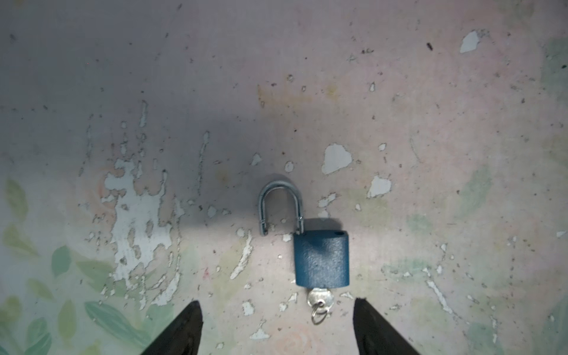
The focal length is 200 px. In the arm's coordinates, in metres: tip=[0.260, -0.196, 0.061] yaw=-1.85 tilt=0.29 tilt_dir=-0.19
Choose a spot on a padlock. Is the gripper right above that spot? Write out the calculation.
Padlock: at (320, 247)
Where the gripper would land: (276, 252)
Offset right in the image ≈ 0.029 m
Offset up in the image ≈ 0.010 m
Image right, in the arm's axes = (cos(yaw), sin(yaw)) = (cos(-1.85), sin(-1.85)) = (-0.276, -0.961)
Image up, in the arm's axes = (-sin(yaw), cos(yaw)) = (0.961, -0.276)
Move = offset right · image right + offset up · image up = 0.029 · (-0.276, -0.961) + 0.010 · (0.961, -0.276) = (0.002, -0.031) m
Goal = tip + move = (0.260, -0.196) + (0.002, -0.031) = (0.262, -0.227) m
Distance to move = √(0.002² + (-0.031)²) = 0.031 m
Lined up (within 0.02 m)? 0.031 ≥ 0.02, so no
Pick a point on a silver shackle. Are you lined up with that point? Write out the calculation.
Silver shackle: at (279, 184)
Where the gripper would land: (276, 252)
Offset right in the image ≈ 0.002 m
Offset up in the image ≈ 0.048 m
Image right, in the arm's axes = (cos(yaw), sin(yaw)) = (cos(-1.85), sin(-1.85)) = (-0.276, -0.961)
Image up, in the arm's axes = (-sin(yaw), cos(yaw)) = (0.961, -0.276)
Move = offset right · image right + offset up · image up = 0.002 · (-0.276, -0.961) + 0.048 · (0.961, -0.276) = (0.046, -0.015) m
Goal = tip + move = (0.260, -0.196) + (0.046, -0.015) = (0.306, -0.211) m
Distance to move = √(0.046² + (-0.015)²) = 0.048 m
Lined up (within 0.02 m)? 0.048 ≥ 0.02, so no
